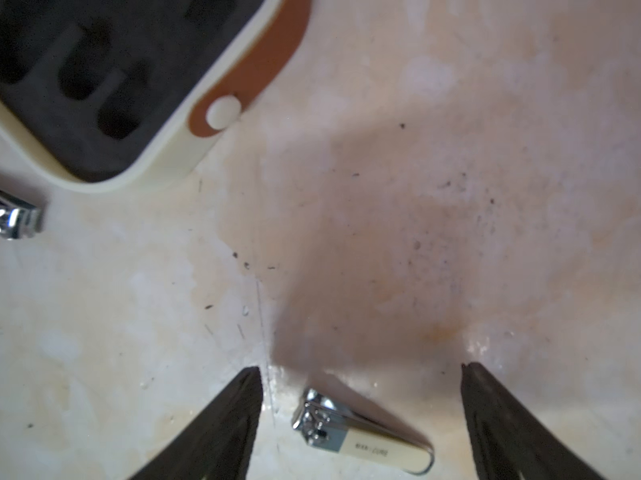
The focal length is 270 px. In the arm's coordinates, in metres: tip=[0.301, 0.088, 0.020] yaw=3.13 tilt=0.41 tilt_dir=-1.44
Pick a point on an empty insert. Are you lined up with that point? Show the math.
Empty insert: pixel (75, 83)
Going straight down, the gripper lands at: (358, 372)
Gap right in the picture ≈ -0.088 m
Gap up in the picture ≈ 0.096 m
Picture right, in the arm's axes = (cos(yaw), sin(yaw)) = (cos(3.13), sin(3.13)) = (-1.000, 0.012)
Picture up, in the arm's axes = (-sin(yaw), cos(yaw)) = (-0.012, -1.000)
Move = gap right × picture right + gap up × picture up = -0.088 × (-1.000, 0.012) + 0.096 × (-0.012, -1.000) = (0.087, -0.097) m
Goal = tip + move = (0.301, 0.088) + (0.087, -0.097) = (0.388, -0.009) m
Length of the move = √(0.087² + (-0.097)²) = 0.130 m
Lined up (within 0.02 m)? 0.130 ≥ 0.02, so no
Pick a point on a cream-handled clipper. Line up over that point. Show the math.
Cream-handled clipper: pixel (363, 432)
Going straight down, the gripper lands at: (358, 372)
Gap right in the picture ≈ 0.002 m
Gap up in the picture ≈ -0.019 m
Picture right, in the arm's axes = (cos(yaw), sin(yaw)) = (cos(3.13), sin(3.13)) = (-1.000, 0.012)
Picture up, in the arm's axes = (-sin(yaw), cos(yaw)) = (-0.012, -1.000)
Move = gap right × picture right + gap up × picture up = 0.002 × (-1.000, 0.012) + (-0.019) × (-0.012, -1.000) = (-0.002, 0.019) m
Goal = tip + move = (0.301, 0.088) + (-0.002, 0.019) = (0.299, 0.107) m
Length of the move = √((-0.002)² + 0.019²) = 0.019 m
Lined up to begin with (within 0.02 m)? 0.019 < 0.02, so yes
